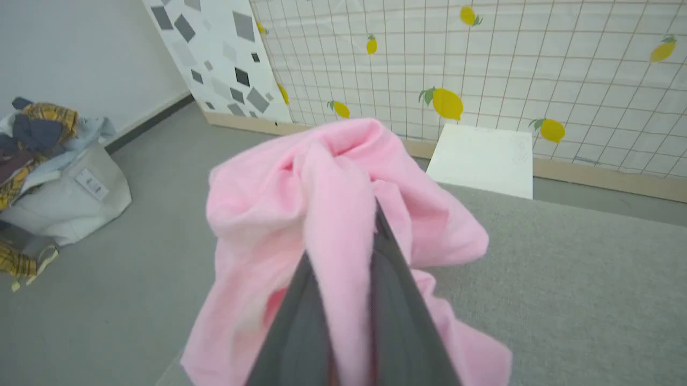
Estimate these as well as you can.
depth of pixel (248, 82)
(in inches)
=> 38.0
distance camera the grey fabric bag at (64, 198)
(in inches)
=> 31.0
Let me know the depth of the lemon-patterned wall at (482, 64). (in inches)
=> 23.6
